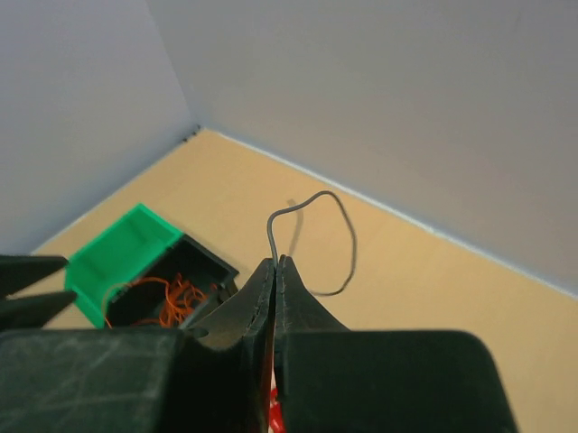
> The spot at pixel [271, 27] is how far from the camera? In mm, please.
approx. 527 mm
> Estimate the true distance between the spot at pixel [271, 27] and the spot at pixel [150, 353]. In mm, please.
approx. 577 mm
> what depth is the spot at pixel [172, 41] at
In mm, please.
approx. 728 mm
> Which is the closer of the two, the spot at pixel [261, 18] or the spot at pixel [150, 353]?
the spot at pixel [150, 353]
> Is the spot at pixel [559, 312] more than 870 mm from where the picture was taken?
no
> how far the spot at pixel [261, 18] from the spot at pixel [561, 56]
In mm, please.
approx. 388 mm
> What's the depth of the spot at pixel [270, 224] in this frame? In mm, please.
approx. 634 mm
